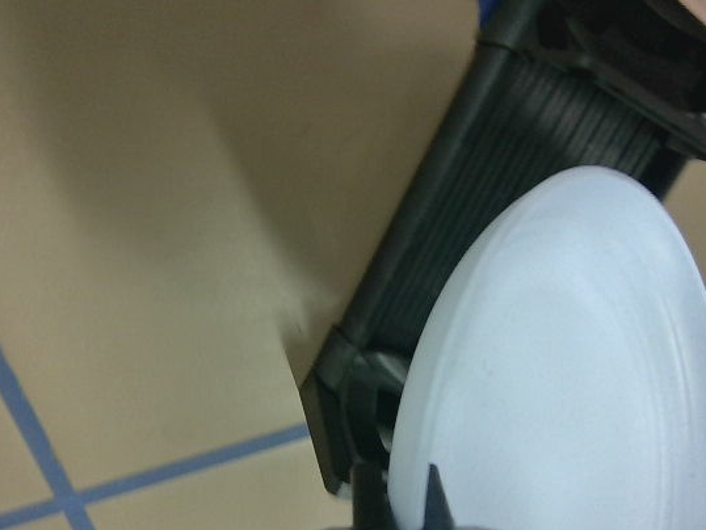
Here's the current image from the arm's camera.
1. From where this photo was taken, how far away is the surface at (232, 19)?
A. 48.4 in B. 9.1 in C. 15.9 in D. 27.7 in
B. 9.1 in
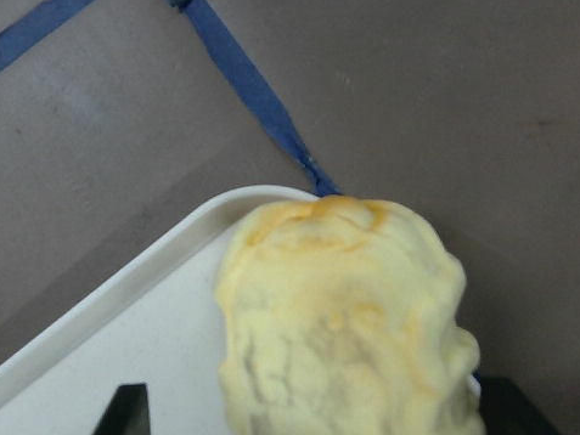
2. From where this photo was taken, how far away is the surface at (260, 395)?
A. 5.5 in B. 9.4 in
A. 5.5 in
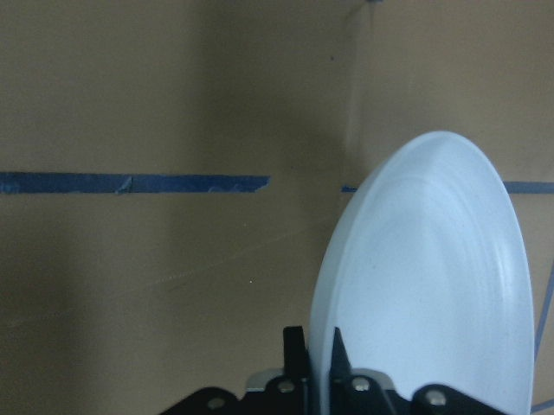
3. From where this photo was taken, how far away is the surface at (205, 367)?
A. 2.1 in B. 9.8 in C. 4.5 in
B. 9.8 in
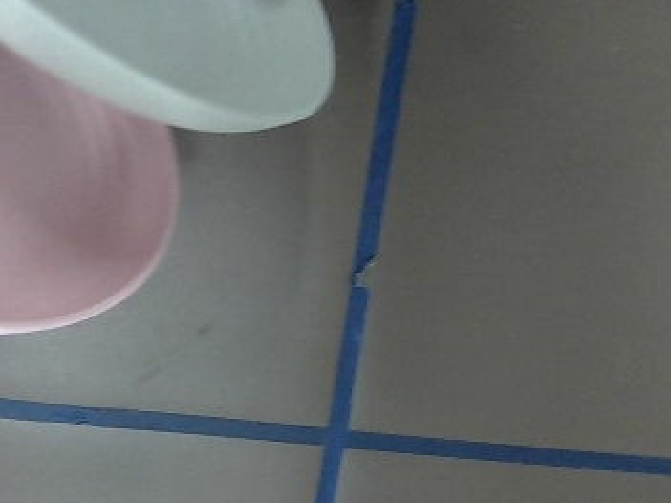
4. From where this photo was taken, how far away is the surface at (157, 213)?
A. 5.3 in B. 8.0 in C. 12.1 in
C. 12.1 in
